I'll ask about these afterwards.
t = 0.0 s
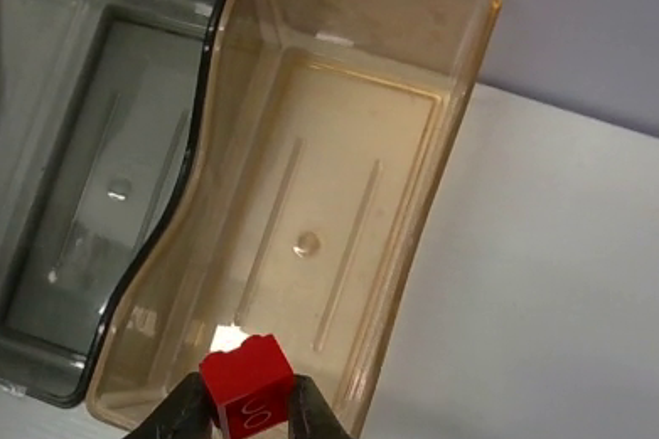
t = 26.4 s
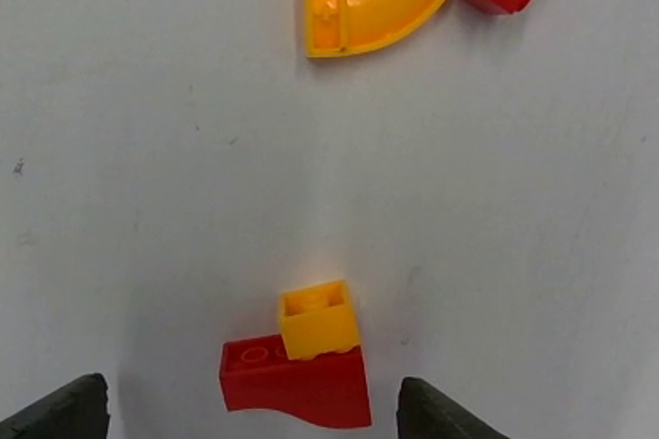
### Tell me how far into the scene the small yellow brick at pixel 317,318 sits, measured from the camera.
14.0 centimeters

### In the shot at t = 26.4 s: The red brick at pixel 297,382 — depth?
14.5 centimeters

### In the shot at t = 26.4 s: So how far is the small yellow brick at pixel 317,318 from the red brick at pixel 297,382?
1.6 centimeters

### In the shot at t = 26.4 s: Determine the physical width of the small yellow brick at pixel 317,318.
1.6 centimeters

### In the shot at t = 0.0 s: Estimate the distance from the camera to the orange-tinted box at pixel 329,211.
25.8 centimeters

